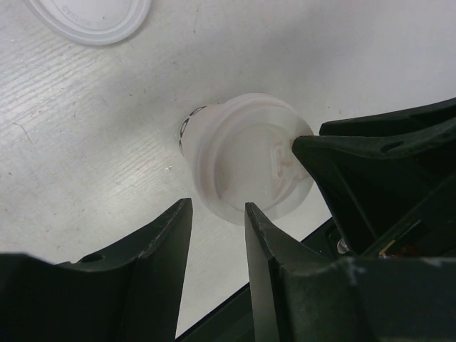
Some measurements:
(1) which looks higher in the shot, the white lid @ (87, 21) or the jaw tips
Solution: the white lid @ (87, 21)
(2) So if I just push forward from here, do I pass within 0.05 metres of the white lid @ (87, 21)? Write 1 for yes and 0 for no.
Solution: 0
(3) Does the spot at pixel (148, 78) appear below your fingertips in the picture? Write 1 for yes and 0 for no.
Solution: 0
